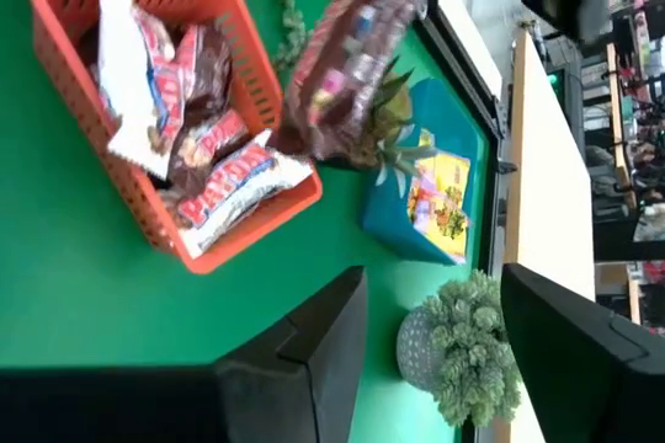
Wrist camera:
<question>To point directly at the dark brown candy bar at 208,140, which way does the arm need to shift in the wrist camera view, upward or downward?</question>
<answer>In the picture, up.</answer>
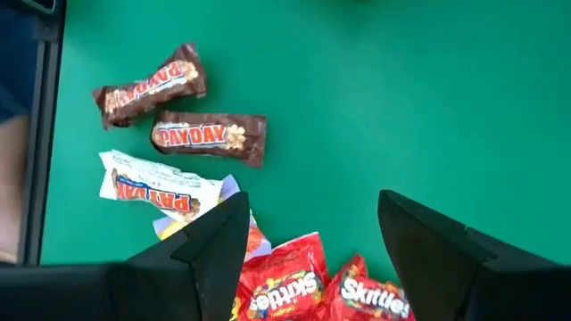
<question>To point directly at the dark brown PayDay bar at 126,101, which way does the arm need to shift in the wrist camera view, upward or downward?</question>
<answer>In the picture, up.</answer>
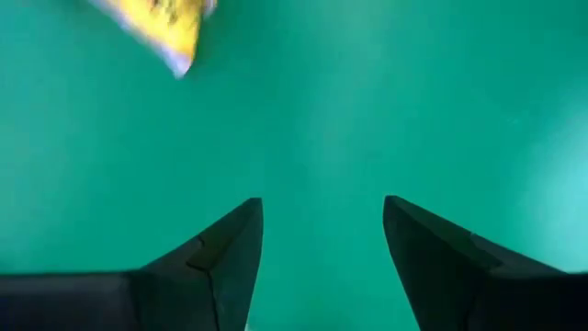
<question>To point directly at the yellow candy packet, which way does the arm need to shift in the wrist camera view, upward or downward?</question>
<answer>In the picture, up.</answer>
